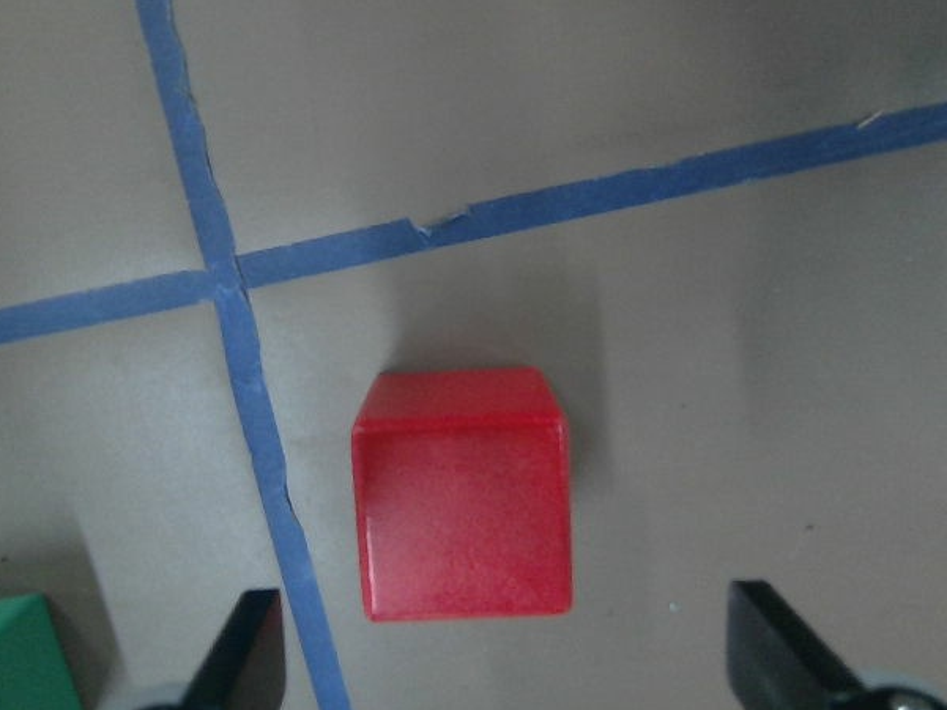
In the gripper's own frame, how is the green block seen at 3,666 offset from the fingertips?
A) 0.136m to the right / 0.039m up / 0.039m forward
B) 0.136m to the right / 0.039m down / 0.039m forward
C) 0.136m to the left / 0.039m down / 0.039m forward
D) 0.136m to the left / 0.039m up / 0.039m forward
C) 0.136m to the left / 0.039m down / 0.039m forward

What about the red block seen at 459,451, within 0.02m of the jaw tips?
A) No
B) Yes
A) No

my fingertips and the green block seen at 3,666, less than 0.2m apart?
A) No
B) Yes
B) Yes

